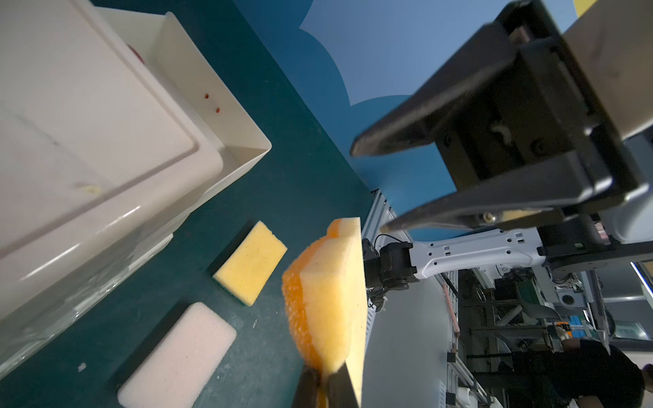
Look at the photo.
Q: distance camera the spot at x=107, y=312
Tell me briefly.
A: 9.9 inches from the camera.
Q: Could you estimate how far the spot at x=416, y=308 is from the camera? Answer in a sentence.
A: Its depth is about 27.4 inches.
Q: How far back from the lens is the spot at x=273, y=368? Tell me briefly.
A: About 14.0 inches from the camera.
Q: distance between the spot at x=314, y=358 and the spot at x=273, y=368? Tell me briefly.
A: About 13.5 inches apart.
Q: The spot at x=200, y=289 or the spot at x=314, y=358, which one's closer? Answer in a sentence.
A: It looks like the spot at x=314, y=358 is nearer.
Q: Figure out whether the spot at x=153, y=271 or the spot at x=379, y=281 is nearer the camera. Answer in a sentence.
A: The nearer one is the spot at x=153, y=271.
Q: Between the spot at x=379, y=281 and the spot at x=416, y=308, how far is it? Tell me briefly.
A: Roughly 11.2 inches in a straight line.
Q: Taking depth into account, what's the distance between the spot at x=107, y=312 and the spot at x=200, y=289? Tell me briefly.
A: Approximately 3.8 inches.
